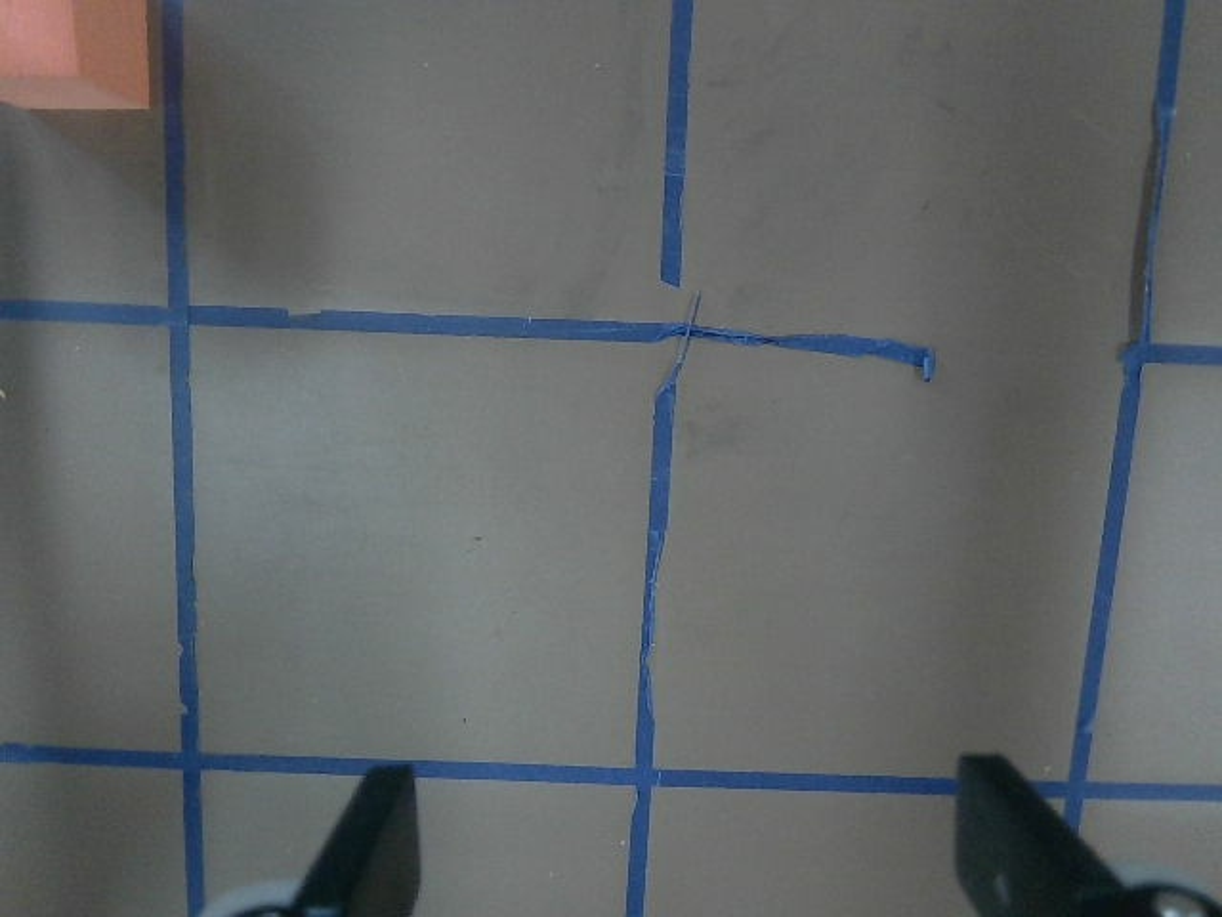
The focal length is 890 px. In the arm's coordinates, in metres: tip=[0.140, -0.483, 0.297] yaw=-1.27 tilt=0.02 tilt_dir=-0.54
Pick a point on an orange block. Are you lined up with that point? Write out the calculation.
Orange block: at (69, 52)
Spot straight below the gripper: (633, 523)
Offset right in the image ≈ -0.230 m
Offset up in the image ≈ 0.214 m
Image right, in the arm's axes = (cos(yaw), sin(yaw)) = (cos(-1.27), sin(-1.27)) = (0.296, -0.955)
Image up, in the arm's axes = (-sin(yaw), cos(yaw)) = (0.955, 0.296)
Move = offset right × image right + offset up × image up = -0.230 × (0.296, -0.955) + 0.214 × (0.955, 0.296) = (0.136, 0.283) m
New position = tip + move = (0.140, -0.483) + (0.136, 0.283) = (0.276, -0.200) m
Distance to move = √(0.136² + 0.283²) = 0.314 m
Lined up (within 0.02 m)? 0.314 ≥ 0.02, so no
